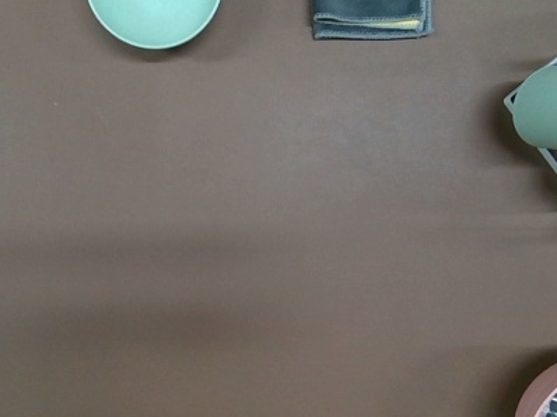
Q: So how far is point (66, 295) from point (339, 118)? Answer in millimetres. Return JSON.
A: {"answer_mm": 359}
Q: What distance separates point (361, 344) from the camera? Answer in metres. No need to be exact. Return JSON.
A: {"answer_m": 0.60}
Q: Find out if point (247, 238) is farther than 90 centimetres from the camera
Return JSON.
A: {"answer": false}
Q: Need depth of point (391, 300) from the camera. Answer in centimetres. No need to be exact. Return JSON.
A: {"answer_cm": 60}
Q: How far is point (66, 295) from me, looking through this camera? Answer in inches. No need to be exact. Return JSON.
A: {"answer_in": 23}
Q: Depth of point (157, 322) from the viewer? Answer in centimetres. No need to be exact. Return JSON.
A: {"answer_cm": 60}
